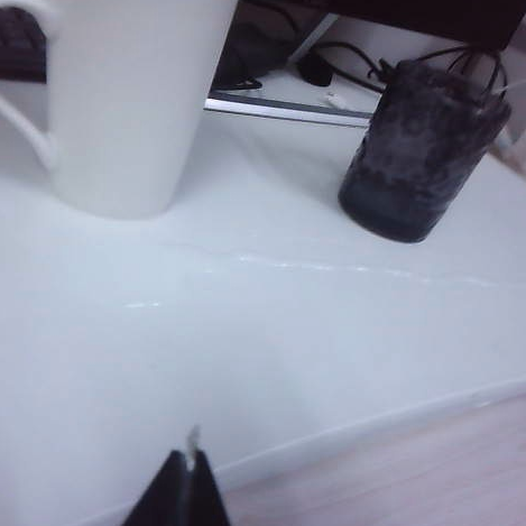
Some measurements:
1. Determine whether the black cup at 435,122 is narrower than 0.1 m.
Yes
